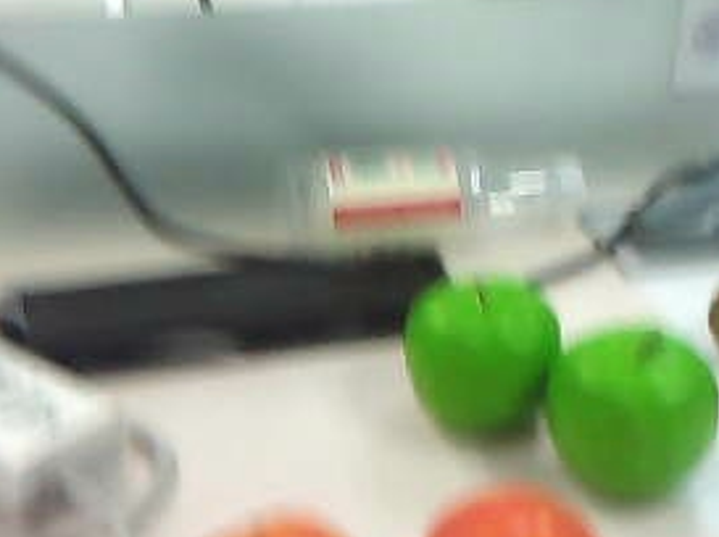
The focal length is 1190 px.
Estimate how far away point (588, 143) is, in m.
0.84
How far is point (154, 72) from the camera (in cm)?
73.1
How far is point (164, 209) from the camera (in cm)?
76.9
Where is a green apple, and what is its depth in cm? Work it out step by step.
Position in the image: (633, 393)
Edge pixels: (632, 327), (632, 498)
Span in the image = 498 − 327 = 171 px
True span ≈ 7.6 cm
Distance = focal length × true span / span in the image = 1190 × 7.6 / 171 = 52.9 cm
